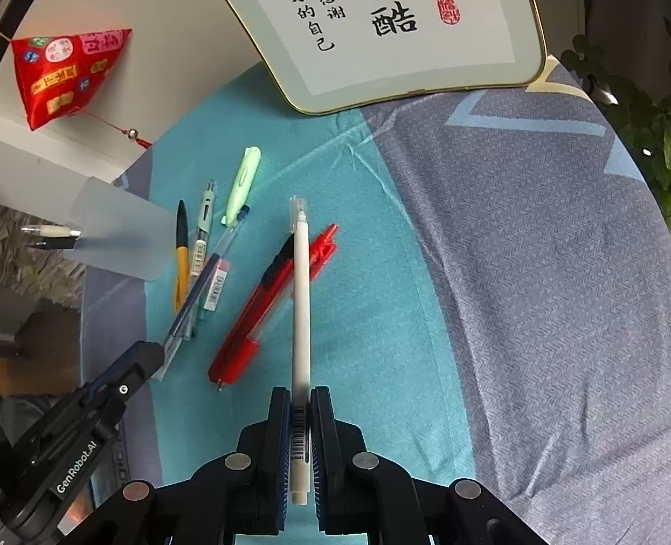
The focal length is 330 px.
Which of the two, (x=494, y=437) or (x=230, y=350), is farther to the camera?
(x=230, y=350)

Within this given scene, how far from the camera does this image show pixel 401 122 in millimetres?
206

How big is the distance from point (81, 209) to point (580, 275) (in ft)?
1.23

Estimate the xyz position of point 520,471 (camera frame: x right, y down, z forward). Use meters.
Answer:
(0.094, 0.092, 0.122)

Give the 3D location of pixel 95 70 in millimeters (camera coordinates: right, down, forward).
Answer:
(-348, -327, 338)

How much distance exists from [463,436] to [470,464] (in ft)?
0.05

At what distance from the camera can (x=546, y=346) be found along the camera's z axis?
137mm

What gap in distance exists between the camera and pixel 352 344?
0.600 ft

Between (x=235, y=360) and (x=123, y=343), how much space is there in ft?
0.58

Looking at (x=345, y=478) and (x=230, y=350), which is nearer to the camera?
(x=345, y=478)

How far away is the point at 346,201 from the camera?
0.21m

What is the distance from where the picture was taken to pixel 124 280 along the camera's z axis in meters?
0.32

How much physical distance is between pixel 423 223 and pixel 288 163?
118 mm

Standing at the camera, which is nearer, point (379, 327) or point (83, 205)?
point (379, 327)

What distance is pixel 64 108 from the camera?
0.32 m

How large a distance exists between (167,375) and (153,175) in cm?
24.4

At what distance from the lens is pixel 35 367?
1.82 metres

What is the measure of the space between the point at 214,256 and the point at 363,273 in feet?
0.39

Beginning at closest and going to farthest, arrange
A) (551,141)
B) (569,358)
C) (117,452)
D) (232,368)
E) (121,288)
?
(569,358) → (551,141) → (232,368) → (117,452) → (121,288)

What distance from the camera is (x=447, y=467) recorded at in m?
0.14

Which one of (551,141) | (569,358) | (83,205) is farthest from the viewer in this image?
(83,205)

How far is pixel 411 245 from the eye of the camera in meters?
0.18

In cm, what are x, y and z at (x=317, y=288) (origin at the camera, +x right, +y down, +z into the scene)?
(-1.1, 1.0, 20.4)
